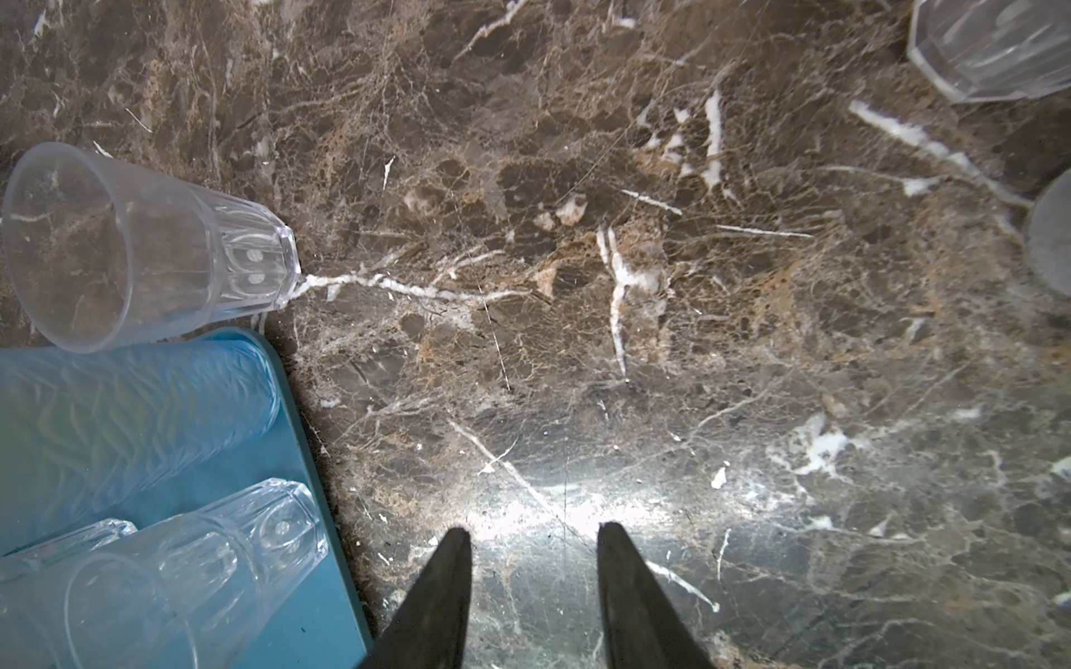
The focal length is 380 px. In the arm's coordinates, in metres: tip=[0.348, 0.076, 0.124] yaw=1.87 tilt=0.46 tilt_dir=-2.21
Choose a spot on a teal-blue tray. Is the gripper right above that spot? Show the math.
Teal-blue tray: at (314, 635)
Going straight down, the gripper lands at: (590, 409)
Offset right in the picture ~ -0.196 m
Offset up in the picture ~ -0.170 m
Picture right, in the arm's axes = (cos(yaw), sin(yaw)) = (cos(1.87), sin(1.87)) = (-0.295, 0.956)
Picture up, in the arm's axes = (-sin(yaw), cos(yaw)) = (-0.956, -0.295)
Move = offset right * picture right + offset up * picture up = -0.196 * (-0.295, 0.956) + (-0.170) * (-0.956, -0.295) = (0.220, -0.137) m
Target = tip + move = (0.348, 0.076) + (0.220, -0.137) = (0.568, -0.061) m
Distance to move = sqrt(0.220**2 + (-0.137)**2) = 0.259 m
Lined up (within 0.02 m)? 0.259 >= 0.02, so no
